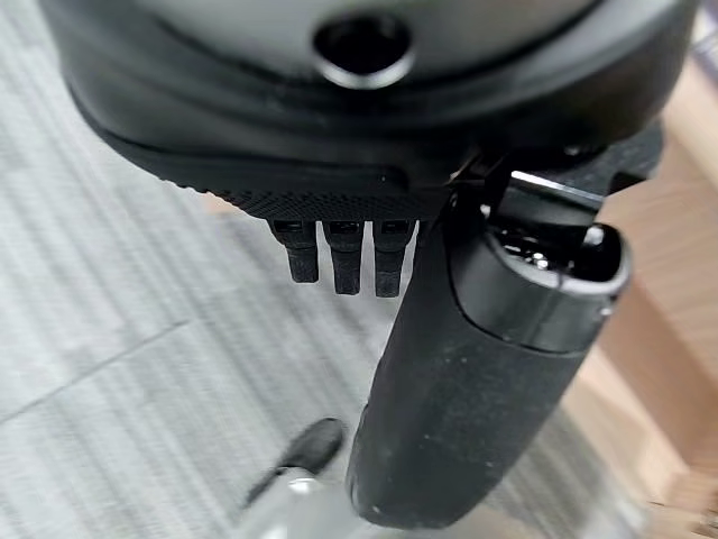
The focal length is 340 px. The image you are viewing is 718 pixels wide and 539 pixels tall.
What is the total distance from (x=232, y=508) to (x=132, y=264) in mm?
416

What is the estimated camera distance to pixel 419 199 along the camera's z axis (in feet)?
0.241

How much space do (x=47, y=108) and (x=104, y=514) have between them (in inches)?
26.06

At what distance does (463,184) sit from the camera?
0.064 m

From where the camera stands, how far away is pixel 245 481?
20.82 inches

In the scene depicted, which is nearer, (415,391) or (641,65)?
(641,65)

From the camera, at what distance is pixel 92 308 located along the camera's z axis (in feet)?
1.738

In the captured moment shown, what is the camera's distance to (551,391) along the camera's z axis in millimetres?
65

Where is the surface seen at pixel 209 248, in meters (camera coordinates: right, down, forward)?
(-0.289, -0.058, 0.591)

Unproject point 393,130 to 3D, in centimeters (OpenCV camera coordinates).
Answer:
(0.3, -2.2, 5.0)

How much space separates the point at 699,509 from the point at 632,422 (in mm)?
157

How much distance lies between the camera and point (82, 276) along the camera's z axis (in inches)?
21.12

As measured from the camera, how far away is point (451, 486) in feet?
0.274

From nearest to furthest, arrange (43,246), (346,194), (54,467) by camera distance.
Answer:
(346,194) → (54,467) → (43,246)

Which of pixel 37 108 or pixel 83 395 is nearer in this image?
pixel 83 395

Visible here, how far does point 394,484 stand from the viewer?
93 mm

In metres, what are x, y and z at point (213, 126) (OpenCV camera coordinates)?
(-0.025, -0.024, 0.052)

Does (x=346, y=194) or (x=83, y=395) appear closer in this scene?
(x=346, y=194)

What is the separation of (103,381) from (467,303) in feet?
2.089

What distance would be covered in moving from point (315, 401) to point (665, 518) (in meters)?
0.643

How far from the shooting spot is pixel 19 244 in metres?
0.524

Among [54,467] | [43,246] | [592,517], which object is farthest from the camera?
[592,517]

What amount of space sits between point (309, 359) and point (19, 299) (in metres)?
0.445
